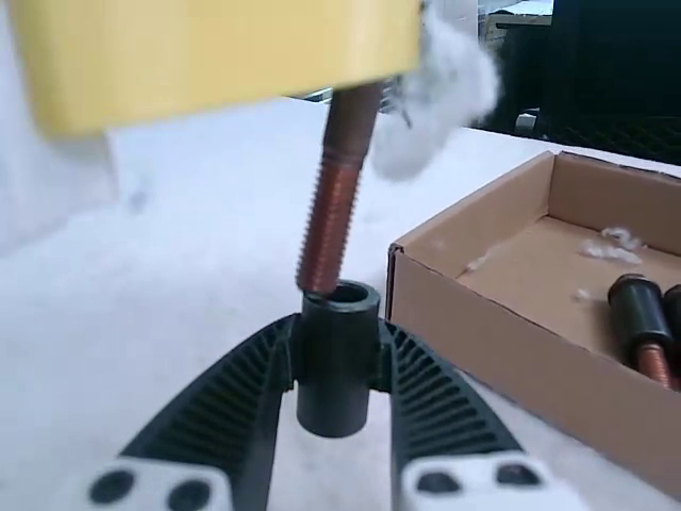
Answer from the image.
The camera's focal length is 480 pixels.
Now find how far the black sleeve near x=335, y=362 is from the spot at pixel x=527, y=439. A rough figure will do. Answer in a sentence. Going straight from the spot at pixel x=527, y=439 to the black sleeve near x=335, y=362 covers 9 cm.
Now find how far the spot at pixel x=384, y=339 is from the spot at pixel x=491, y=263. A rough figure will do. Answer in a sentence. Going straight from the spot at pixel x=491, y=263 to the spot at pixel x=384, y=339 covers 15 cm.
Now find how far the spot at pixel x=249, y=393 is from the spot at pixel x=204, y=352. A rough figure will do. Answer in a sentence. Going straight from the spot at pixel x=204, y=352 to the spot at pixel x=249, y=393 covers 12 cm.
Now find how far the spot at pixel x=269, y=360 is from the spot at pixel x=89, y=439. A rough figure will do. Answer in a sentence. Going straight from the spot at pixel x=89, y=439 to the spot at pixel x=269, y=360 covers 11 cm.
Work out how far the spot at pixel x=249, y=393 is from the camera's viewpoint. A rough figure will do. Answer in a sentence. The spot at pixel x=249, y=393 sits 10 cm from the camera.
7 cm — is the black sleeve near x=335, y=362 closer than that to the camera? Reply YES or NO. NO
